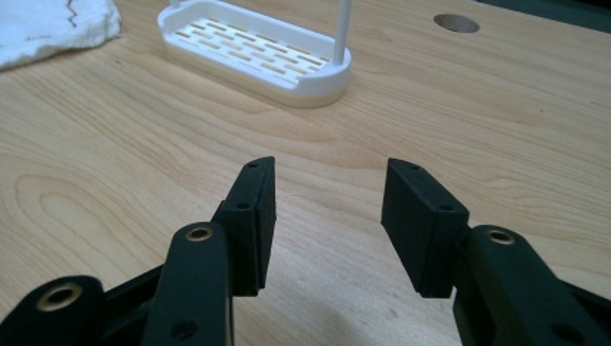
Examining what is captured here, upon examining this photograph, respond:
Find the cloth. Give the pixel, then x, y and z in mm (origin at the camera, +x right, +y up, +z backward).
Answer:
(49, 25), at (-226, 132, -275)

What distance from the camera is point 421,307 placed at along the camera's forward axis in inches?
5.42

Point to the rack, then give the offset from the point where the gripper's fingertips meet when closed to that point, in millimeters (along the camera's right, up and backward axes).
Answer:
(252, 49), offset (-51, 109, -141)

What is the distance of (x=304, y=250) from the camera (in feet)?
0.500

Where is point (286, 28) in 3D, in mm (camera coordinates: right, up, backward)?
(-15, 119, -255)

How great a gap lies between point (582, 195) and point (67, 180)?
0.300 meters

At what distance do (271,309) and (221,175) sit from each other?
8.1 cm

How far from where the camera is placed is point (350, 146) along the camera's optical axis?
7.99 inches

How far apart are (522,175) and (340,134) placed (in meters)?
0.117

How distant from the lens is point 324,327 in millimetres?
130

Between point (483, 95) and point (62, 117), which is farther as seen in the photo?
point (483, 95)

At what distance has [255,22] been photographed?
0.873 ft

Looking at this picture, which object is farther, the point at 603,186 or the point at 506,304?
the point at 603,186

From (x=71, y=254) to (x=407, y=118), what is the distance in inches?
8.43

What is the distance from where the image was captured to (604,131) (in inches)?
9.04

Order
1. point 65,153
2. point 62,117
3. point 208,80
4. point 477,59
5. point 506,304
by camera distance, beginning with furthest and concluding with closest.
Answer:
point 477,59 → point 208,80 → point 62,117 → point 65,153 → point 506,304

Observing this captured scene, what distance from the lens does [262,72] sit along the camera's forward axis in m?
0.226

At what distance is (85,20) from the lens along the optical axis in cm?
27.5

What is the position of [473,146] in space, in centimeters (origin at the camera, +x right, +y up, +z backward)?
(11.5, 1.9, -21.1)
